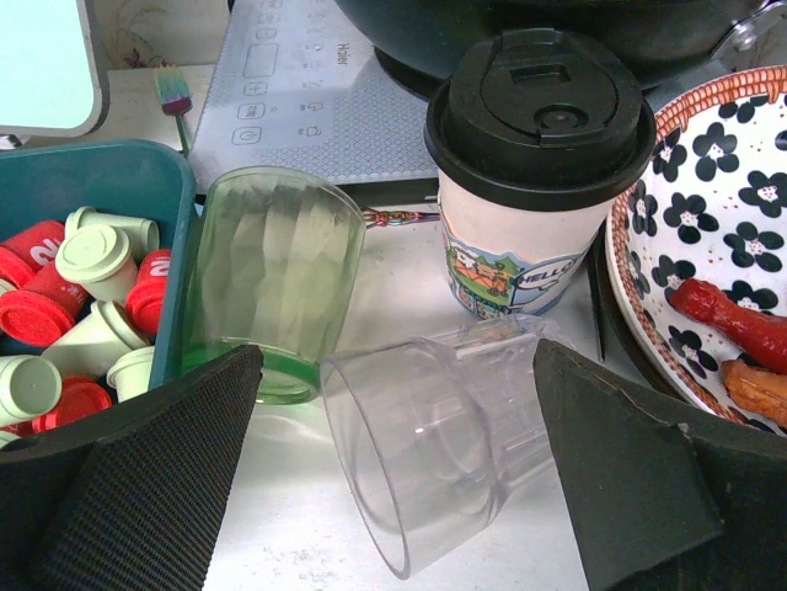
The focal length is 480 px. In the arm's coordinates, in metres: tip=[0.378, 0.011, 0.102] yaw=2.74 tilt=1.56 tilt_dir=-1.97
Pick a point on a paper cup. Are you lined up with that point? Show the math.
Paper cup: at (89, 350)
Spot straight below the gripper: (388, 425)
Gap right in the picture ~ -0.145 m
Gap up in the picture ~ 0.046 m
Picture right, in the arm's axes = (cos(yaw), sin(yaw)) = (cos(2.74), sin(2.74)) = (-0.920, 0.391)
Picture up, in the arm's axes = (-sin(yaw), cos(yaw)) = (-0.391, -0.920)
Move = gap right * picture right + gap up * picture up = -0.145 * (-0.920, 0.391) + 0.046 * (-0.391, -0.920) = (0.115, -0.099) m
Goal = tip + move = (0.378, 0.011) + (0.115, -0.099) = (0.493, -0.088) m
Distance to move = sqrt(0.115**2 + (-0.099)**2) = 0.152 m
Lined up (within 0.02 m)? 0.152 >= 0.02, so no
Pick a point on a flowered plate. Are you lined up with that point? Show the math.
Flowered plate: at (703, 216)
Spot straight below the gripper: (388, 425)
Gap right in the picture ~ 0.159 m
Gap up in the picture ~ 0.106 m
Picture right, in the arm's axes = (cos(yaw), sin(yaw)) = (cos(2.74), sin(2.74)) = (-0.920, 0.391)
Picture up, in the arm's axes = (-sin(yaw), cos(yaw)) = (-0.391, -0.920)
Move = gap right * picture right + gap up * picture up = 0.159 * (-0.920, 0.391) + 0.106 * (-0.391, -0.920) = (-0.188, -0.035) m
Goal = tip + move = (0.378, 0.011) + (-0.188, -0.035) = (0.190, -0.024) m
Distance to move = sqrt((-0.188)**2 + (-0.035)**2) = 0.191 m
Lined up (within 0.02 m)? 0.191 >= 0.02, so no
